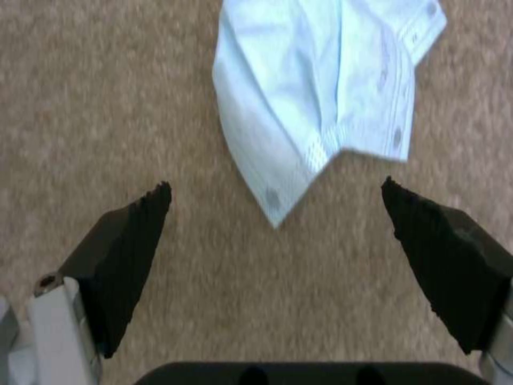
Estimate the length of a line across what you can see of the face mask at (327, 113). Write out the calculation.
True span ≈ 9.4 cm
Endpoints: (219, 113), (413, 113)
Span in the image = 413 − 219 = 194 px
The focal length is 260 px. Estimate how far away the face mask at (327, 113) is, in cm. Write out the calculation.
Depth = focal length × true span ÷ span in the image = 260 × 9.4 ÷ 194 = 12.6 cm
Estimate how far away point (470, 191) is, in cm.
12.4
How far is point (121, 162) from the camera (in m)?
0.139
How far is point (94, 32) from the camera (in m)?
0.151
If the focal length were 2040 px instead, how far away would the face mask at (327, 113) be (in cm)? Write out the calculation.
Depth = focal length × true span ÷ span in the image = 2040 × 9.4 ÷ 194 = 98.8 cm
